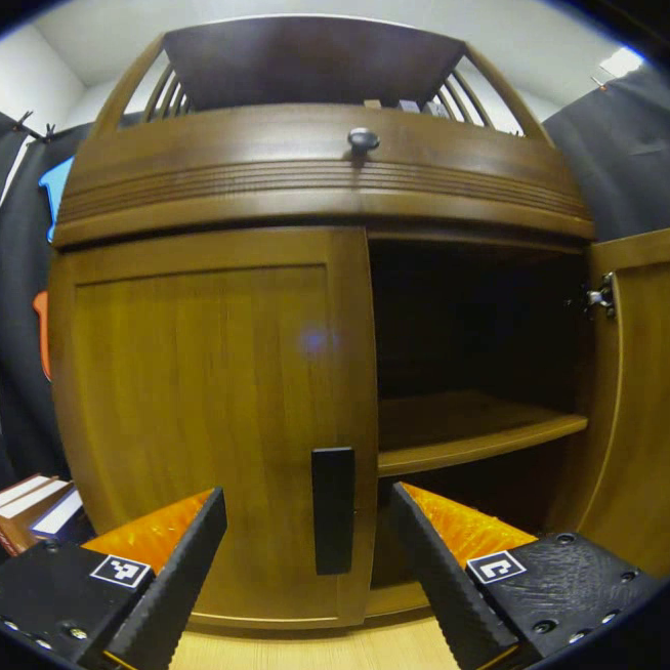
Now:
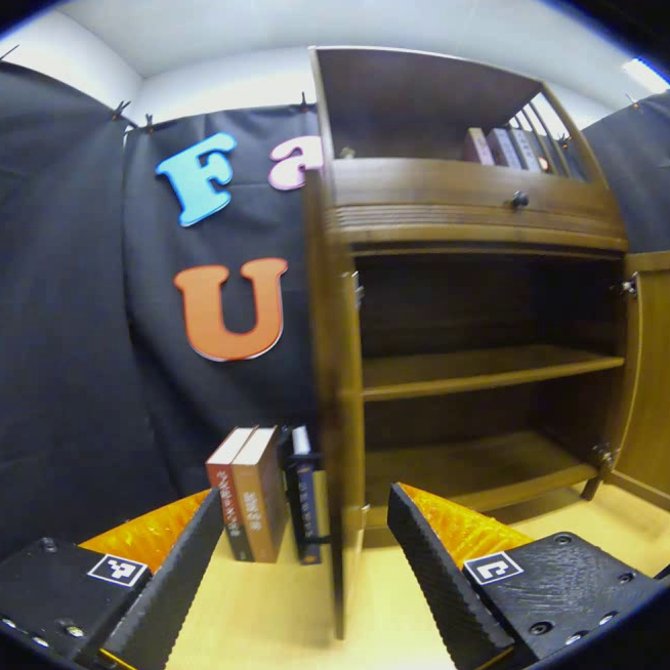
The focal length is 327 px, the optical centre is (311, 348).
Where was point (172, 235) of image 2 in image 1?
[38, 251]
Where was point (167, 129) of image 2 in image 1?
[63, 138]
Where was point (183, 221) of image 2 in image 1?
[50, 237]
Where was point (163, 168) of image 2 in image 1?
[45, 180]
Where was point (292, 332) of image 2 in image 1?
hidden
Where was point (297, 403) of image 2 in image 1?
hidden
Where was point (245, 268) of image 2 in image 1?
hidden
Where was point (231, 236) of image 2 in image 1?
hidden
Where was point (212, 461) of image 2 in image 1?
out of view
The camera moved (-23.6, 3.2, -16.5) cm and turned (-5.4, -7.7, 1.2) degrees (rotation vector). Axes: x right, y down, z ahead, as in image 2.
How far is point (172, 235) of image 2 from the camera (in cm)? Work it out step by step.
Same point in image 1: (38, 251)
Lens distortion: too large to triangulate
Estimated depth ≈ 82.2 cm
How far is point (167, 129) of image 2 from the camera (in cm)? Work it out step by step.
Same point in image 1: (63, 138)
Lens distortion: too large to triangulate
Estimated depth ≈ 77.4 cm
